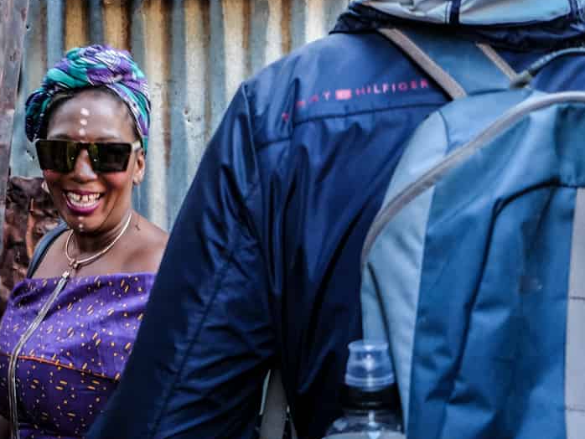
What's the range from the camera to the sunglasses on head at (74,147) (meters)?
Around 2.79 m.
Length of the sunglasses on head at (74,147) (meters)?
I'd say 0.13 m.
